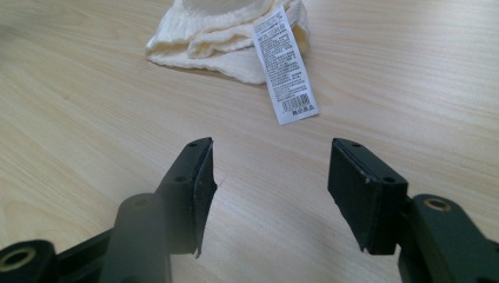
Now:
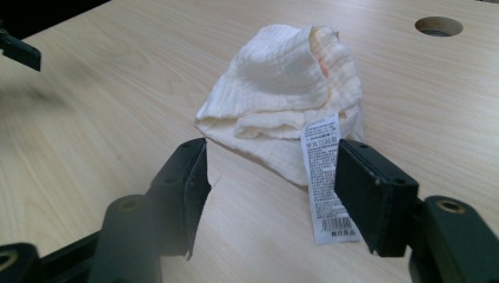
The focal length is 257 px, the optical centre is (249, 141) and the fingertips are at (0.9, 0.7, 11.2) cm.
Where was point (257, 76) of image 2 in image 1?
[203, 2]
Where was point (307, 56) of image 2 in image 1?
out of view
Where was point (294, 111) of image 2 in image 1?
[243, 24]
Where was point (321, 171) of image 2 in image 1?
[275, 58]
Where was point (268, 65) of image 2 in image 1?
out of view
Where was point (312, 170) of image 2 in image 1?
[266, 59]
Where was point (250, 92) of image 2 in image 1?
[198, 19]
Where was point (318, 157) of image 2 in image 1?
[270, 47]
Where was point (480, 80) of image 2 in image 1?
out of view
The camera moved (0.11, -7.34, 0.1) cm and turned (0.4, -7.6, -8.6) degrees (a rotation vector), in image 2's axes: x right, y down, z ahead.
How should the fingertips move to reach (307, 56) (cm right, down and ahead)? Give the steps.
Match in image 1: out of view, so can't triangulate
Depth ≈ 19.2 cm
Right of the camera = (x - centre x) × depth / focal length = (307 - 249) × 19.2 / 257 = 4.3 cm
Down from the camera = (y - centre y) × depth / focal length = (56 - 141) × 19.2 / 257 = -6.4 cm
Offset = (right, down, depth) - fingertips = (4.3, -6.4, 19.2) - (0.9, 0.7, 11.2) = (3.4, -7.1, 8.0) cm
If I closed now, would that point be between the fingertips? no
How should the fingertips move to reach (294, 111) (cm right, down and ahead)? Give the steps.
Match in image 1: (243, 24)
Lens distortion: small
With the camera's turn undone = (243, 24) rotated by (-0.4, 7.6, 8.6) degrees = (295, 28)
Parallax in y = 28 - 111 = -83 px
Pixels from centre = 28 - 141 = -113 px
Depth = (focal length × move down - pixels from centre × move ahead) / parallax = (257 × (-7.34) - (-113) × 0.1) / (-83) = (-1886.38 - (-11.3)) / (-83) = -1875.08 / (-83) = 22.6 cm
Right of the camera = (x - centre x) × depth / focal length = (294 - 249) × 22.6 / 257 = 4.0 cm
Down from the camera = (y - centre y) × depth / focal length = (111 - 141) × 22.6 / 257 = -2.6 cm
Offset = (right, down, depth) - fingertips = (4.0, -2.6, 22.6) - (0.9, 0.7, 11.2) = (3.1, -3.3, 11.4) cm
If I closed now, would that point be between the fingertips? no
